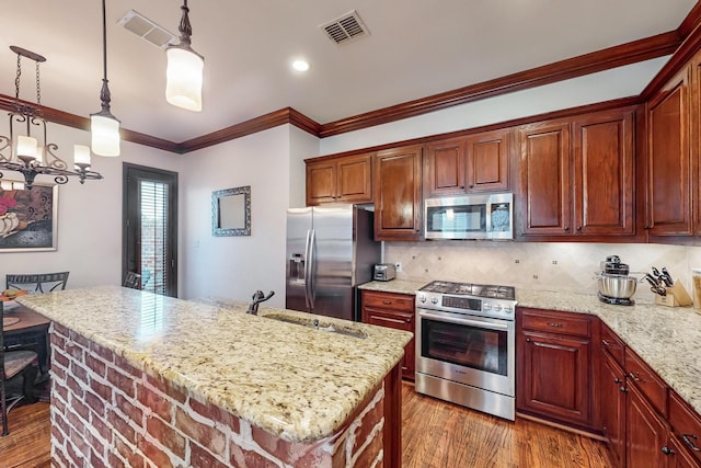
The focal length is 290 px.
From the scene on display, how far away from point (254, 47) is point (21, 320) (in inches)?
122

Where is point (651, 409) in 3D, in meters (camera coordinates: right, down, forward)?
(1.32, 0.77, 1.28)

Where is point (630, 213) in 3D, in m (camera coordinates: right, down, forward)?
(2.04, -0.15, 2.14)

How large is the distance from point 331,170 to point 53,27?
2425mm

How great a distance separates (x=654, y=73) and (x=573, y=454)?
2824mm

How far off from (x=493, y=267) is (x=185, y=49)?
291cm

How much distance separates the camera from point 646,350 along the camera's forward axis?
1.35 meters

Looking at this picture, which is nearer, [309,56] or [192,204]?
[309,56]

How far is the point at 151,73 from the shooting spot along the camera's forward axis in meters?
2.59

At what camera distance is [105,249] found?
12.2ft

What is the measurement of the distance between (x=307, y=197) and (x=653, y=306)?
10.7 feet

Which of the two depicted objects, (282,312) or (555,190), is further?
(555,190)

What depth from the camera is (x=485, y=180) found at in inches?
104

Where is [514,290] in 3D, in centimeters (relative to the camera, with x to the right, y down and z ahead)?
(148, 51, 264)

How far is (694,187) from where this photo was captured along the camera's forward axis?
1.58 m

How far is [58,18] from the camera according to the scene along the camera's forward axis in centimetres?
194

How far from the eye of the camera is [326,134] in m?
3.81

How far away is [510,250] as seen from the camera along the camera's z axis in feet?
9.29

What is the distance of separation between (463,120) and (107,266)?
15.1ft

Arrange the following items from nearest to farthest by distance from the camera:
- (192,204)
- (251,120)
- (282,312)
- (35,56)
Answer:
(282,312)
(35,56)
(251,120)
(192,204)

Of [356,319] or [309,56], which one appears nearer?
[309,56]

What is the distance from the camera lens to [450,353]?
8.29 ft

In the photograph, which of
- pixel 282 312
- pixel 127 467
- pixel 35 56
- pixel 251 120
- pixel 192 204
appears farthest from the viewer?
pixel 192 204
